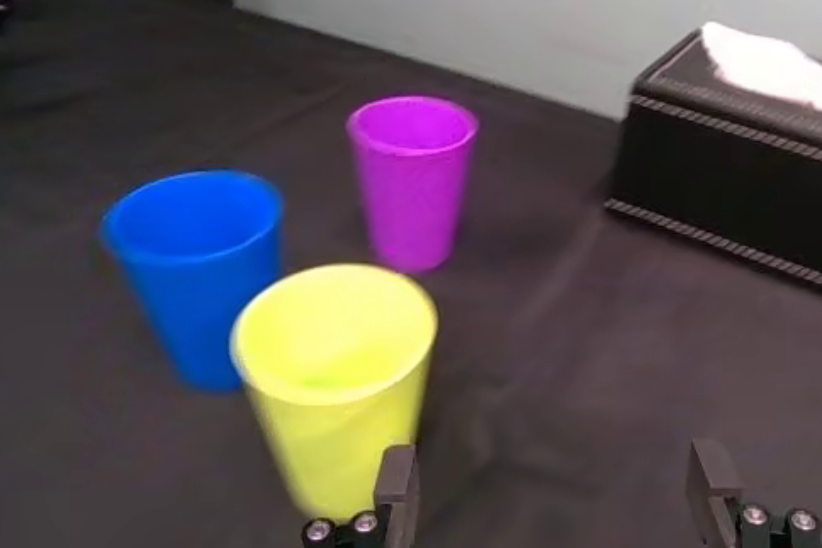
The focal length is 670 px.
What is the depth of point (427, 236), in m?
0.362
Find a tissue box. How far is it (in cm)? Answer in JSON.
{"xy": [810, 197], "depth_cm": 36.8}
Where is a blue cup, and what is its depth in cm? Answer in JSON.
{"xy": [194, 272], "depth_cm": 24.5}
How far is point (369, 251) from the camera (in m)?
0.391
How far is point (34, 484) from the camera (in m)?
0.253
